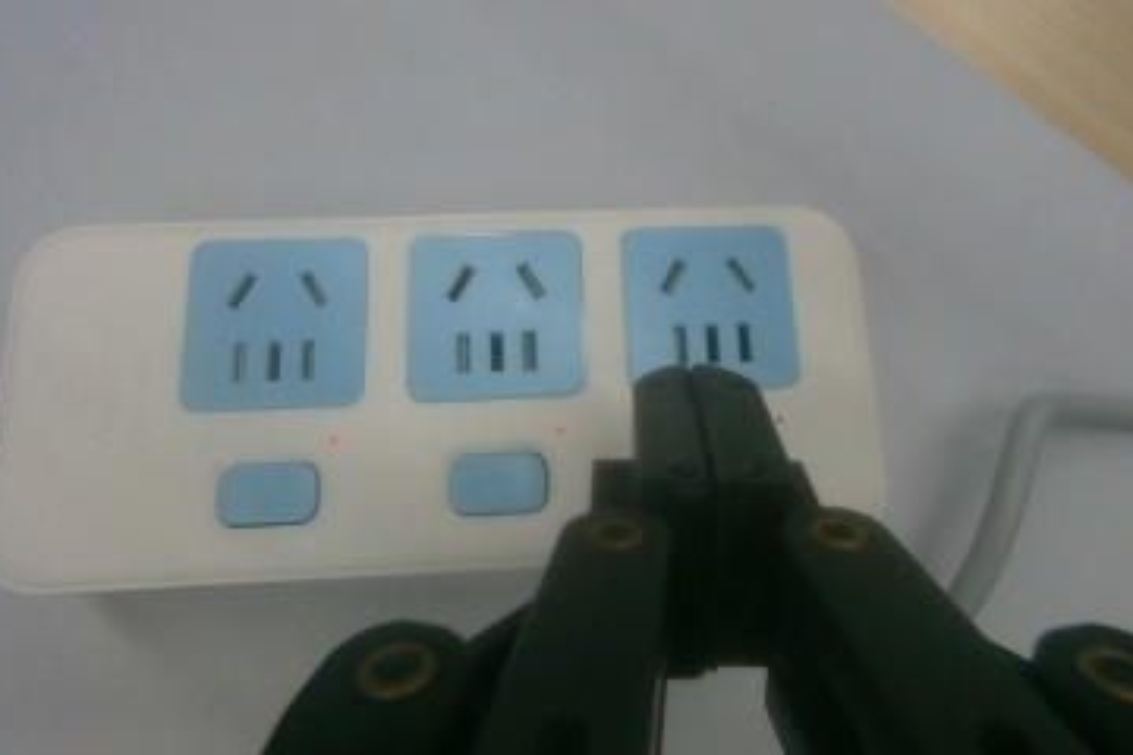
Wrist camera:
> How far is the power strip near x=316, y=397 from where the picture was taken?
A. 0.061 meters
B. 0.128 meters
B. 0.128 meters
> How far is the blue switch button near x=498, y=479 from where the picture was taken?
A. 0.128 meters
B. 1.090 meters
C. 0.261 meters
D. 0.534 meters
A. 0.128 meters
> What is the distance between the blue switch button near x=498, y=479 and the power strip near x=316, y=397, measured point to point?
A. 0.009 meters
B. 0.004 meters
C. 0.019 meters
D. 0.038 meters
D. 0.038 meters
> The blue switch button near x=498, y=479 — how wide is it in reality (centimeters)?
1.1 centimeters.
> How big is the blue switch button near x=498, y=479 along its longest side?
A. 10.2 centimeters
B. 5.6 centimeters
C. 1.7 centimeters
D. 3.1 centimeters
C. 1.7 centimeters
